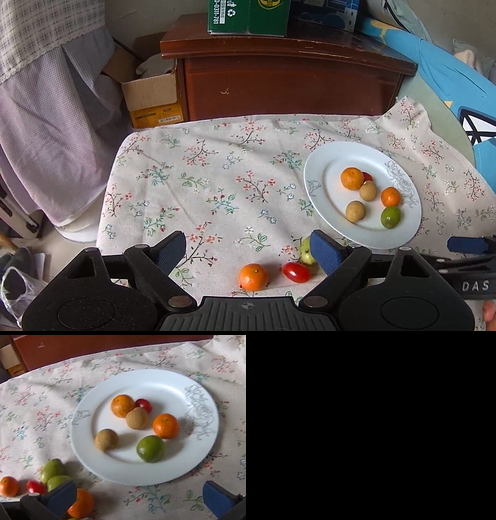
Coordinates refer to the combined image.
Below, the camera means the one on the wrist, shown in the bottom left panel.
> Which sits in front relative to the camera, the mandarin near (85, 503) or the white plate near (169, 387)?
The mandarin
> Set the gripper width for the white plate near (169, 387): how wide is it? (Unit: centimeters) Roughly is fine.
Approx. 20 cm
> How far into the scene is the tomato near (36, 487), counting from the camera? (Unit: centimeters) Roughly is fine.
Approx. 23 cm
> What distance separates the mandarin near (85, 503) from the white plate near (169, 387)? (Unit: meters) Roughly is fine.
Approx. 0.21 m
